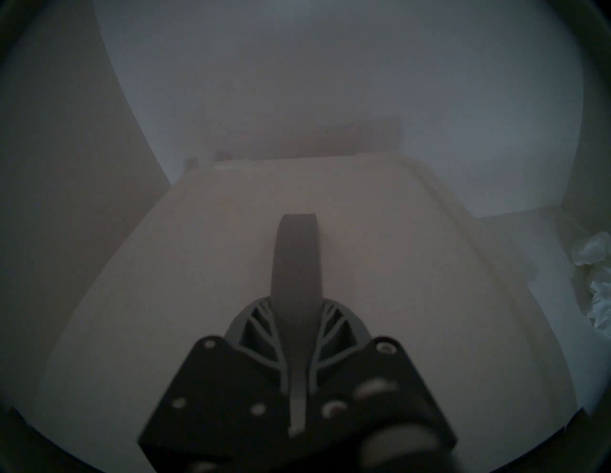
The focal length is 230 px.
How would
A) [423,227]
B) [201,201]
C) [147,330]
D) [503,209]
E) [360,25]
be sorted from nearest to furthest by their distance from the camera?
[147,330] → [423,227] → [201,201] → [360,25] → [503,209]

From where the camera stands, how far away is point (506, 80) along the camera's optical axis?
0.327 meters

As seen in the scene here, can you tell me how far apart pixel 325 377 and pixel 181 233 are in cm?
18.3

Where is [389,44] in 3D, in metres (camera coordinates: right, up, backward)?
(0.138, 0.298, -0.320)

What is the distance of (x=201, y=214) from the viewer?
0.729ft

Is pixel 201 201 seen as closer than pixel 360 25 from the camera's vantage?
Yes

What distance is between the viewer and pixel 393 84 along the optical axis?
1.178 feet

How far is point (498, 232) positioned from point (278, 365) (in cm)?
61.0

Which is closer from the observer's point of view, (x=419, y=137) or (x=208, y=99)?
(x=208, y=99)

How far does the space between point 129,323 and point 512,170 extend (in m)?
0.686

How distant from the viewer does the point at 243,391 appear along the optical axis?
0.056m

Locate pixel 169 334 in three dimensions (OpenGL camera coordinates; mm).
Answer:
(-87, -66, -142)

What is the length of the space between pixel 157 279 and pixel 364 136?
40.0 centimetres

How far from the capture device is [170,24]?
0.296 m

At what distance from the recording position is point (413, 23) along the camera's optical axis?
294mm

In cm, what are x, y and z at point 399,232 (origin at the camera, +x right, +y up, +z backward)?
(8.5, 0.1, -19.8)

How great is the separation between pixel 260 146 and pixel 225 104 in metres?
0.094

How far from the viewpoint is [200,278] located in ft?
0.561

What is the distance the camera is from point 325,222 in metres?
0.205

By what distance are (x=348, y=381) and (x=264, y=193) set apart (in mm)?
208

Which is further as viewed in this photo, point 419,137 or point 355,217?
point 419,137

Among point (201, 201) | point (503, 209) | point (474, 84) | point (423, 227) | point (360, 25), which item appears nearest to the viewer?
point (423, 227)

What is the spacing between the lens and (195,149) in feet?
1.441
